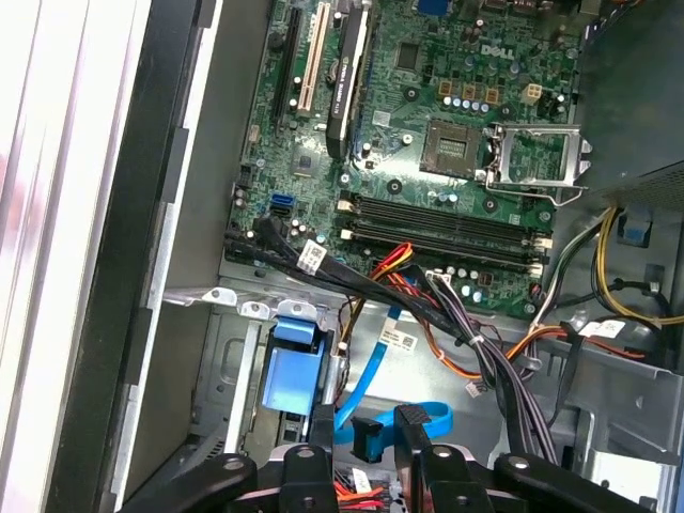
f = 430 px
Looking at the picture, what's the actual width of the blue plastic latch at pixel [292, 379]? approximately 2.2 centimetres
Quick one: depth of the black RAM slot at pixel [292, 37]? approximately 32.8 centimetres
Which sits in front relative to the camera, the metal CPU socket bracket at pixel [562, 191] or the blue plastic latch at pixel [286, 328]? the blue plastic latch
